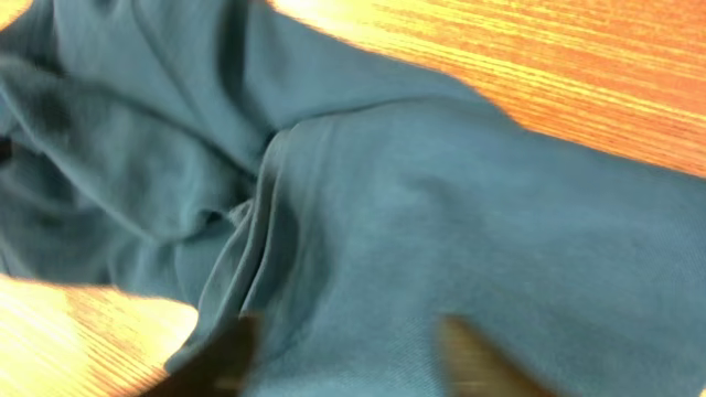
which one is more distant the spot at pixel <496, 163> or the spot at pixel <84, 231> the spot at pixel <84, 231>
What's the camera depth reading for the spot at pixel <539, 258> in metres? 0.175 m
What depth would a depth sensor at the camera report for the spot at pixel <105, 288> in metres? 0.281 m
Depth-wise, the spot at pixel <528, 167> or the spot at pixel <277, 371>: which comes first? the spot at pixel <528, 167>
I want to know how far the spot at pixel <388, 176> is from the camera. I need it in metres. 0.192 m
